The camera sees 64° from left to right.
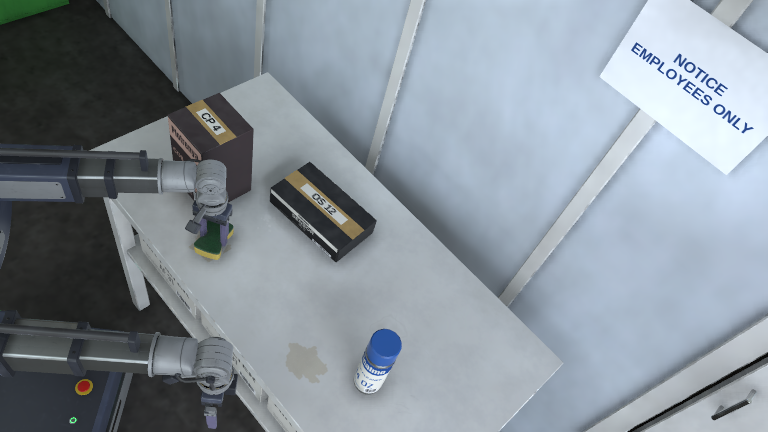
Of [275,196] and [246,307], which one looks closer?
[246,307]

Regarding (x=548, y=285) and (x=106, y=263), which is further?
(x=106, y=263)

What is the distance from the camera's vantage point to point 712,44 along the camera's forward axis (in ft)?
3.412

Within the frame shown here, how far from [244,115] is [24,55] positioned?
1699mm

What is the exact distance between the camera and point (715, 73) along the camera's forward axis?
3.476 feet

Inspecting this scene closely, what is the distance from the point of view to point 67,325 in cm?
104.7

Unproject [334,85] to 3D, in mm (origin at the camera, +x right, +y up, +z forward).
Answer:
(-156, 411, 1945)

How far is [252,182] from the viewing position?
165.2 centimetres

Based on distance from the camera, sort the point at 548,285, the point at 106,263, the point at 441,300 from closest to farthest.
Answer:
the point at 441,300
the point at 548,285
the point at 106,263

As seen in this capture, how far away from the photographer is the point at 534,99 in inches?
54.75

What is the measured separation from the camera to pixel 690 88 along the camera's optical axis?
3.622 ft

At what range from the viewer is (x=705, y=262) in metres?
1.272

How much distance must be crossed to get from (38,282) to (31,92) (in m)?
0.972

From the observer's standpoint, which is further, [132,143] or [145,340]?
[132,143]

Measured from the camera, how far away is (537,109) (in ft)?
4.588

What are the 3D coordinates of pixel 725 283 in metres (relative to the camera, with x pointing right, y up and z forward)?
(0.698, -0.138, 1.261)

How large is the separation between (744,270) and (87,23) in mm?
3020

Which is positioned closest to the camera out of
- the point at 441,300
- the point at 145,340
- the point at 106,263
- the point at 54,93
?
the point at 145,340

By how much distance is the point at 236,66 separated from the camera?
2367 millimetres

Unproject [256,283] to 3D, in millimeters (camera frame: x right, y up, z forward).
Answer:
(-307, -162, 1485)

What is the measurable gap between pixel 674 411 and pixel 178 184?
128.0 cm

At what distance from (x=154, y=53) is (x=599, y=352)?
93.34 inches

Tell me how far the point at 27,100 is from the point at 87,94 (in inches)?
9.49
